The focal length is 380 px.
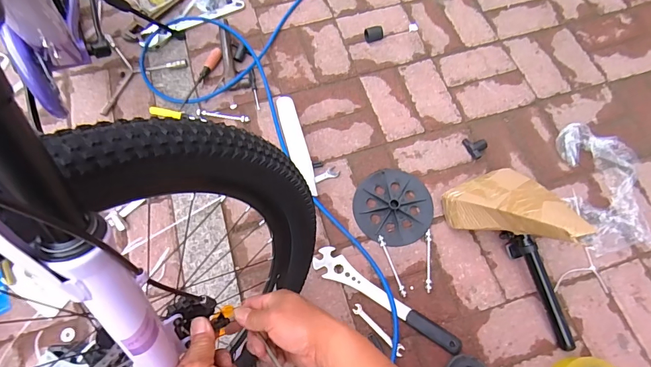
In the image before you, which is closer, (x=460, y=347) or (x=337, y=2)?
(x=460, y=347)

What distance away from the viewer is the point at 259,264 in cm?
76.9

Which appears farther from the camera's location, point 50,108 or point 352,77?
point 352,77

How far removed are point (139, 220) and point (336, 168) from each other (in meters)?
0.439

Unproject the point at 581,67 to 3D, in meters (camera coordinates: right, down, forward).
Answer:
(0.658, -0.297, 0.971)

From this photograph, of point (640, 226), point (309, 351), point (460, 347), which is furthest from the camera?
point (640, 226)

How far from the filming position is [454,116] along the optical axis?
911 millimetres

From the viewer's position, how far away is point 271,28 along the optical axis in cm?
102.7

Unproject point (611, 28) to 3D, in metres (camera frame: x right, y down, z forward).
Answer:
(0.780, -0.423, 1.028)

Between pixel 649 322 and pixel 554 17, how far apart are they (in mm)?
797

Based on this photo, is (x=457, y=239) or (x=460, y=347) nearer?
(x=460, y=347)

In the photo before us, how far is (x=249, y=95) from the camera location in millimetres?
929

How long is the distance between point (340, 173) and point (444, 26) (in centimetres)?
52.8

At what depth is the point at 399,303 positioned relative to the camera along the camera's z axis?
730 millimetres

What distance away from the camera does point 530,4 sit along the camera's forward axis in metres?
1.062

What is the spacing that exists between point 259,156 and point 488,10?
95.3 centimetres

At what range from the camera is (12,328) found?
0.721 metres

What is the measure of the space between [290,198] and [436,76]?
2.077ft

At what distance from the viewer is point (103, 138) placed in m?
0.292

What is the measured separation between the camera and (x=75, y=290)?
26.0 centimetres

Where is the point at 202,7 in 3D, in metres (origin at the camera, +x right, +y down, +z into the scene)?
(-0.337, -0.482, 1.035)

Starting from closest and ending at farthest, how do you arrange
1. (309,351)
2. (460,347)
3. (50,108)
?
(309,351), (50,108), (460,347)

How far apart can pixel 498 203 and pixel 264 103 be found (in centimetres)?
57.0
